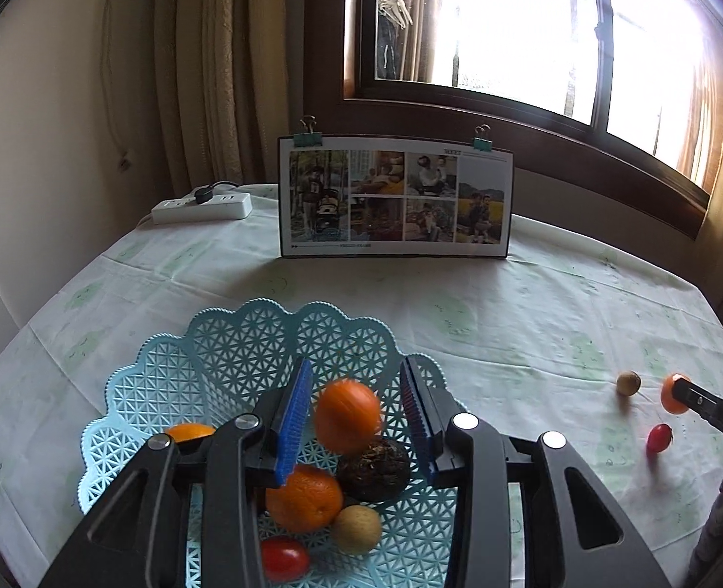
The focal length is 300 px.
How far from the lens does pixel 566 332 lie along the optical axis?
0.872ft

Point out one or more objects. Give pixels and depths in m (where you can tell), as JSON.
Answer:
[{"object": "half-hidden orange", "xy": [189, 432]}, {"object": "red tomato", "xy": [284, 559]}, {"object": "tan fruit", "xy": [357, 530], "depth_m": 0.112}, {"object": "blurred orange", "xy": [348, 415], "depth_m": 0.124}, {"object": "pale blue lattice basket", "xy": [240, 342], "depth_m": 0.200}, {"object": "photo board", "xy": [398, 195], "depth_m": 0.338}]

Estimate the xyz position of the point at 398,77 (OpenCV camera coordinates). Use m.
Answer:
(0.116, -0.651, 0.729)

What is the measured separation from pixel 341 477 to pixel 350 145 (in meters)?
0.32

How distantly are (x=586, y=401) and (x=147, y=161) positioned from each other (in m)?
1.02

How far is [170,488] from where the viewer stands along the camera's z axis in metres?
0.05

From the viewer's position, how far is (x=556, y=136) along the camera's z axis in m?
0.55

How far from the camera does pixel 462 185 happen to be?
0.34 metres

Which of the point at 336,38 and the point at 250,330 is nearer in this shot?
the point at 250,330

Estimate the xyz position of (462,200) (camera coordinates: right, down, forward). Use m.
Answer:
(0.126, -0.115, 0.345)

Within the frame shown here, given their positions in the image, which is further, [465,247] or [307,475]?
[465,247]

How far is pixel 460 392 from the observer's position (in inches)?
8.49

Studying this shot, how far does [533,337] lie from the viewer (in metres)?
0.26

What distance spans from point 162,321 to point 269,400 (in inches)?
9.52

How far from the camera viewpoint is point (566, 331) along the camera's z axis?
0.27m

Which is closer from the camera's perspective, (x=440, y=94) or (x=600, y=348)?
(x=600, y=348)

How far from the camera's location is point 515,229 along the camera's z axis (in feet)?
1.40

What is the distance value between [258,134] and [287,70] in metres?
0.19
